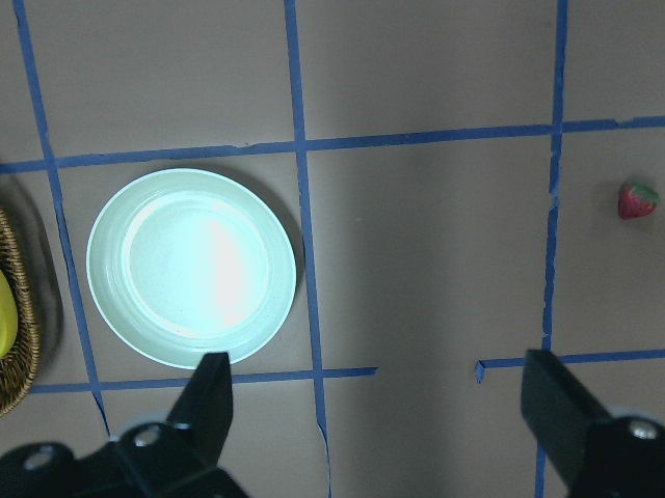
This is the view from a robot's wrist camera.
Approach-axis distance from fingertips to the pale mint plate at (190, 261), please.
The pale mint plate at (190, 261): 30.9 centimeters.
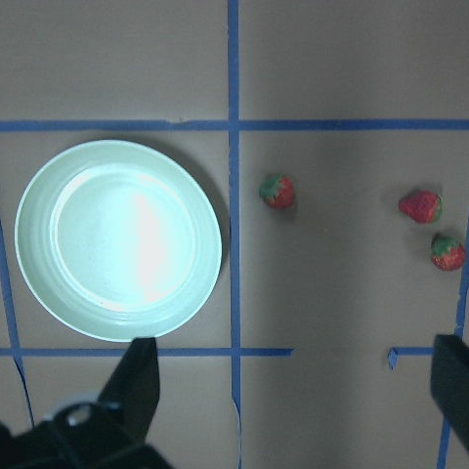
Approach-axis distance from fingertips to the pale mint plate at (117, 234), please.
The pale mint plate at (117, 234): 29.0 centimeters.
